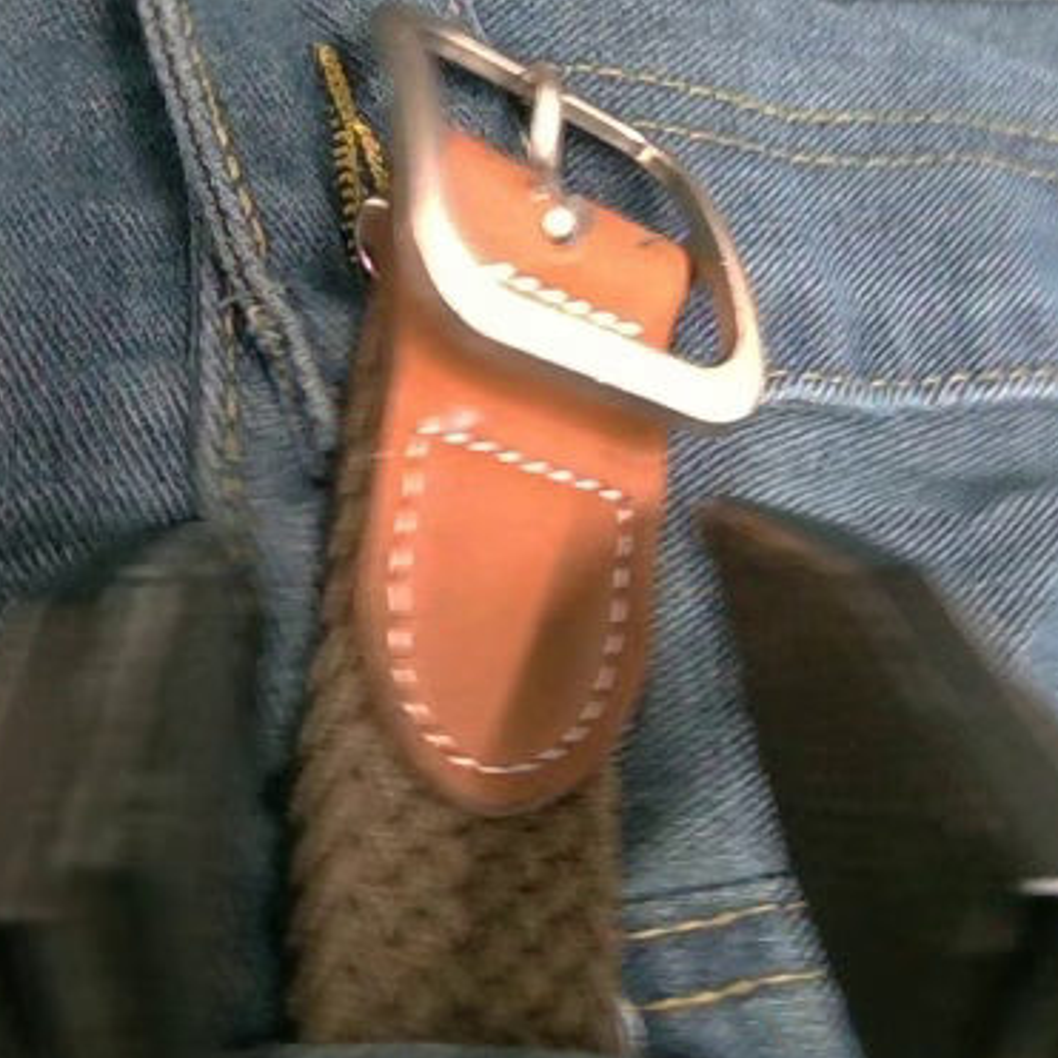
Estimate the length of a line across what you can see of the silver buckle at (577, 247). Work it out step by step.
Actual size ≈ 4.5 cm
Opposite edges: (397, 117), (762, 381)
Size in the image = √((762 − 397)² + (381 − 117)²) = 450 px
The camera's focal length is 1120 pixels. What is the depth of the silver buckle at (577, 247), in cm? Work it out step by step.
Depth = focal length × actual size ÷ size in the image = 1120 × 4.5 ÷ 450 = 11.2 cm
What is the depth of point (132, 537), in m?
0.095
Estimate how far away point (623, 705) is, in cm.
9.7
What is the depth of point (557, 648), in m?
0.096
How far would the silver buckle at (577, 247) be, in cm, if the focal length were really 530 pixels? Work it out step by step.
Depth = focal length × actual size ÷ size in the image = 530 × 4.5 ÷ 450 = 5.3 cm
